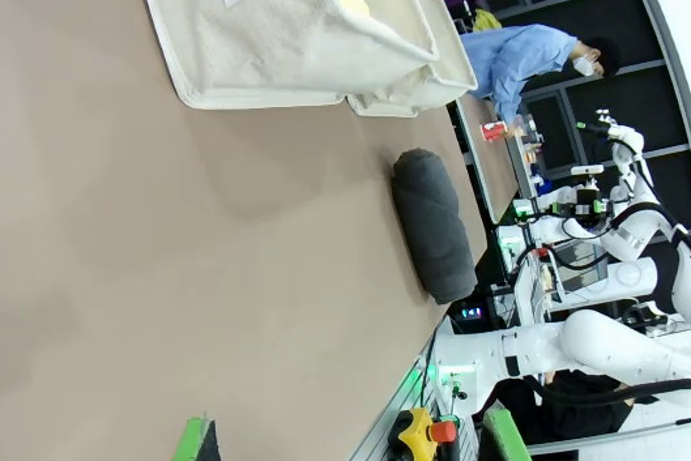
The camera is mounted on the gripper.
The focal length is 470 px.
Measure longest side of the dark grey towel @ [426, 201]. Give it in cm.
21.0 cm.
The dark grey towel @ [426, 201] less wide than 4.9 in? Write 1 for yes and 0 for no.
1
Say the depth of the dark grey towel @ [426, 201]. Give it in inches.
23.7 in.
